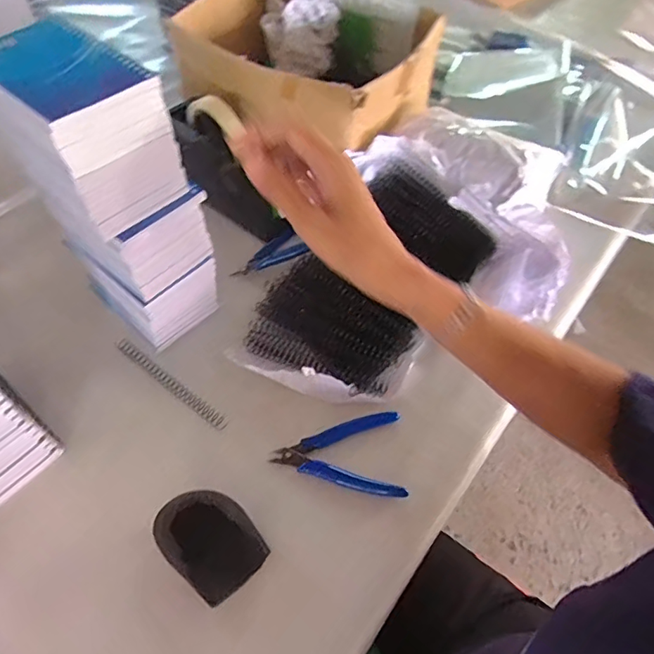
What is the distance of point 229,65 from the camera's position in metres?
0.569

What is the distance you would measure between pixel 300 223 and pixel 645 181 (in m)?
0.581

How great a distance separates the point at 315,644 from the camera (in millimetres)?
374

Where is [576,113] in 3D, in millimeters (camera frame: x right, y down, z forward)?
(367, -313, 735)

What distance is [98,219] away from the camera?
1.201ft

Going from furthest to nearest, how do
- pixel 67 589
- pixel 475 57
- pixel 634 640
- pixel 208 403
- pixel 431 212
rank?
1. pixel 475 57
2. pixel 431 212
3. pixel 208 403
4. pixel 67 589
5. pixel 634 640

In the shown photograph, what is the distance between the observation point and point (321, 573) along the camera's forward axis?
15.84 inches

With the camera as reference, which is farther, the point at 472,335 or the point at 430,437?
the point at 430,437

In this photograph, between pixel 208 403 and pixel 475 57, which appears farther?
pixel 475 57

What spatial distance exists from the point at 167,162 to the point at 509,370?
0.301m

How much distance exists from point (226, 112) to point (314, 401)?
0.345 metres

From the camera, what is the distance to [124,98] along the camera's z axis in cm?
33.3

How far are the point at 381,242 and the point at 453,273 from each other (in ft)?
0.903

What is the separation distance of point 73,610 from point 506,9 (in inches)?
44.62

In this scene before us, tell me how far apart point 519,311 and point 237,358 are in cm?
29.2

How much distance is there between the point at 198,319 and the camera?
0.529 meters

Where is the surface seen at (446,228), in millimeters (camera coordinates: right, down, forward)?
(138, -113, 578)

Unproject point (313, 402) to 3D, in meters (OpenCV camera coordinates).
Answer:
(-0.013, 0.074, 0.491)

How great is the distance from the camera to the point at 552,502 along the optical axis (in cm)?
118.8

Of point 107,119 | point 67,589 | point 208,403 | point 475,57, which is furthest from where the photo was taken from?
point 475,57

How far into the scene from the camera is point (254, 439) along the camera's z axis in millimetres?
466

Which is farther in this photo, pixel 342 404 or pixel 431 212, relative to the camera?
pixel 431 212

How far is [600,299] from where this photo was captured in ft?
4.783
